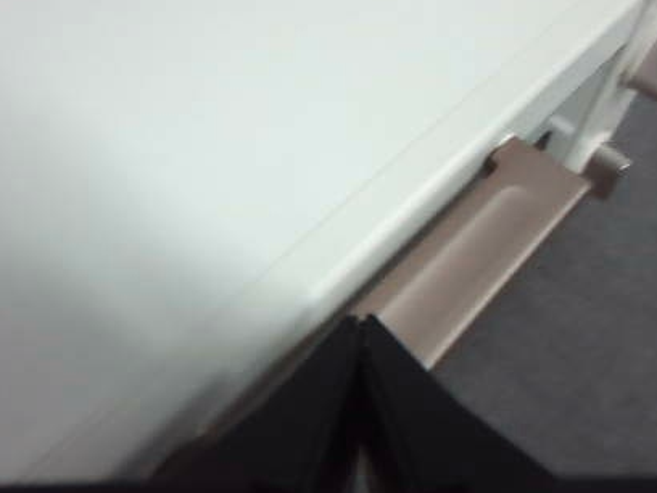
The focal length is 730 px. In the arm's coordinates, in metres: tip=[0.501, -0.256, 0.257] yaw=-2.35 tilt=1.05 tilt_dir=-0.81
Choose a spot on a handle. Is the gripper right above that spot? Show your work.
Handle: pixel (467, 265)
Going straight down, the gripper lands at: (356, 439)
Error right in the image ~ 0.029 m
Error up in the image ~ 0.051 m
Image right, in the arm's axes = (cos(yaw), sin(yaw)) = (cos(-2.35), sin(-2.35)) = (-0.703, -0.711)
Image up, in the arm's axes = (-sin(yaw), cos(yaw)) = (0.711, -0.703)
Move = error right * image right + error up * image up = 0.029 * (-0.703, -0.711) + 0.051 * (0.711, -0.703) = (0.016, -0.056) m
New position = tip + move = (0.501, -0.256) + (0.016, -0.056) = (0.517, -0.312) m
Distance to move = sqrt(0.016**2 + (-0.056)**2) = 0.058 m
Lined up (within 0.02 m)? 0.058 >= 0.02, so no
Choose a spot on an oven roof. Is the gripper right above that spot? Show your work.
Oven roof: pixel (234, 47)
Going straight down, the gripper lands at: (356, 439)
Error right in the image ~ -0.035 m
Error up in the image ~ 0.111 m
Image right, in the arm's axes = (cos(yaw), sin(yaw)) = (cos(-2.35), sin(-2.35)) = (-0.703, -0.711)
Image up, in the arm's axes = (-sin(yaw), cos(yaw)) = (0.711, -0.703)
Move = error right * image right + error up * image up = -0.035 * (-0.703, -0.711) + 0.111 * (0.711, -0.703) = (0.104, -0.053) m
New position = tip + move = (0.501, -0.256) + (0.104, -0.053) = (0.605, -0.309) m
Distance to move = sqrt(0.104**2 + (-0.053)**2) = 0.117 m
Lined up (within 0.02 m)? 0.117 >= 0.02, so no
